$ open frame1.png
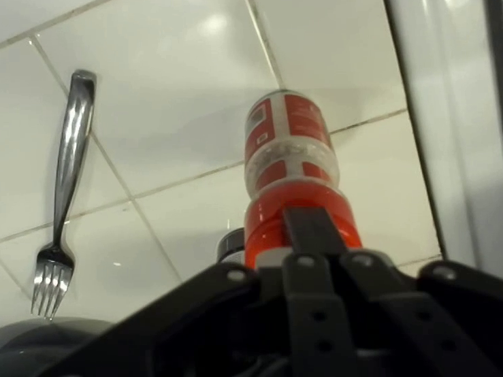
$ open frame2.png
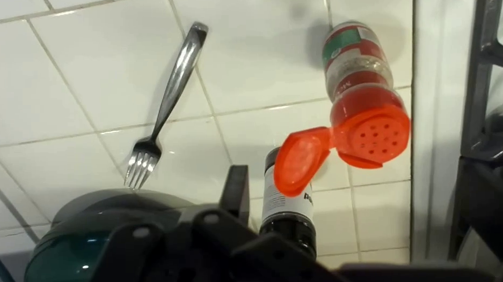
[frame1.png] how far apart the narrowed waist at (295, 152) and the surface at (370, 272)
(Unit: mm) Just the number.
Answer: 89
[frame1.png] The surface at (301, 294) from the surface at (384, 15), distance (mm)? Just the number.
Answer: 181
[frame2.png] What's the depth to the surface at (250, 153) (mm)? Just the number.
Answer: 374
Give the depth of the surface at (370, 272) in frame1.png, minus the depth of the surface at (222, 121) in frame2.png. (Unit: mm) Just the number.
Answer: -227
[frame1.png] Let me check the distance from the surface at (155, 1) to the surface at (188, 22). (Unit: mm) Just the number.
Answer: 19
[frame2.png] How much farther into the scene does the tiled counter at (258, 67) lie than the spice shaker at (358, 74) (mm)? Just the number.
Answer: 85
